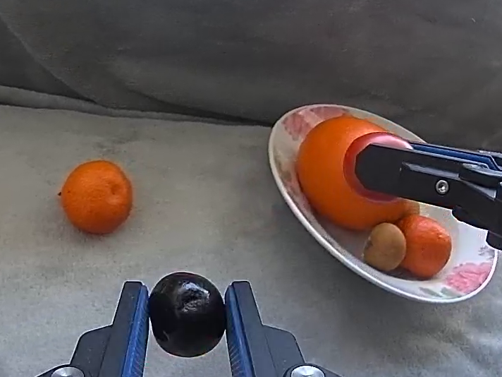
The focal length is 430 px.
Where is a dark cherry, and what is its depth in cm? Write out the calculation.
Position in the image: (185, 304)
Edges: (180, 272), (194, 356)
Apparent size = √((194 - 180)² + (356 - 272)²) = 85 px
Physical size ≈ 2.5 cm
Distance = focal length · physical size / apparent size = 430 · 2.5 / 85 = 12.6 cm
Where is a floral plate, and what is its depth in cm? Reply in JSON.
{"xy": [467, 272], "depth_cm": 22.7}
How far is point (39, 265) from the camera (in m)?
0.199
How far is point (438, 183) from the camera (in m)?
0.134
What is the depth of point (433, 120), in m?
0.373
